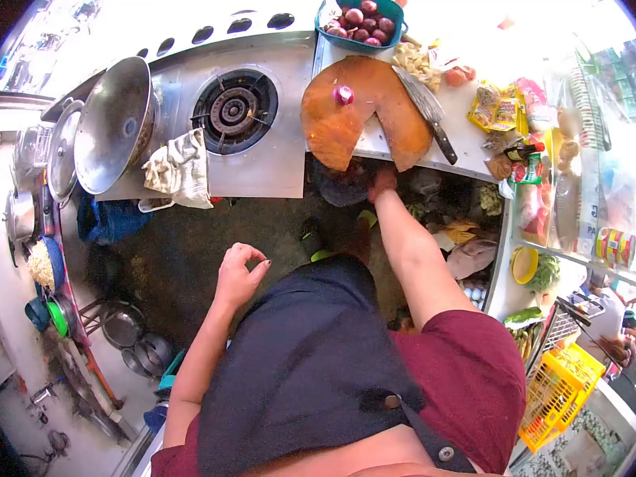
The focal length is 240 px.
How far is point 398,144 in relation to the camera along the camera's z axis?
1.760 feet

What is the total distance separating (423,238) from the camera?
18.20 inches

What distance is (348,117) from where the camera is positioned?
0.53 meters

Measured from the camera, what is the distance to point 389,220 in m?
0.53

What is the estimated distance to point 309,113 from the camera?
0.53m

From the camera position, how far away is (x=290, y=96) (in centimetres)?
55.6

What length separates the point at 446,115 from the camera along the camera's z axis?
518mm

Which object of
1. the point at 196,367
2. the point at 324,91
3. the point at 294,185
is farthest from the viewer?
the point at 294,185

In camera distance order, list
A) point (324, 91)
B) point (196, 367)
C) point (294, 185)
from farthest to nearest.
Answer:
point (294, 185)
point (324, 91)
point (196, 367)

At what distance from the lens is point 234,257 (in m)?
0.48

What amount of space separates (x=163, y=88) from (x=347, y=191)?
0.93 meters

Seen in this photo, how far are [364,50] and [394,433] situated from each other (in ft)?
2.48

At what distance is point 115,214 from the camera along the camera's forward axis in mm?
1334

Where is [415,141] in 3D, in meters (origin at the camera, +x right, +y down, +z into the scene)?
(0.237, -0.240, 0.533)

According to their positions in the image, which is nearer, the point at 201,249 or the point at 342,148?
the point at 342,148

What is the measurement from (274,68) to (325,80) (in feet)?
0.55

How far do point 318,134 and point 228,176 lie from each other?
27.0 centimetres

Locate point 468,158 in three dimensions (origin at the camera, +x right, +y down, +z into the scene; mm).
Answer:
(394, -214, 529)

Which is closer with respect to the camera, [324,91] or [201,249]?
[324,91]

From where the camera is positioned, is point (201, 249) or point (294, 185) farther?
point (201, 249)

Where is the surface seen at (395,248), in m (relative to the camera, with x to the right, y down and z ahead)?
(0.157, 0.021, 0.481)

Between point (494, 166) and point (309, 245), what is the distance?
1034mm

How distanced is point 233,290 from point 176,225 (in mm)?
1291
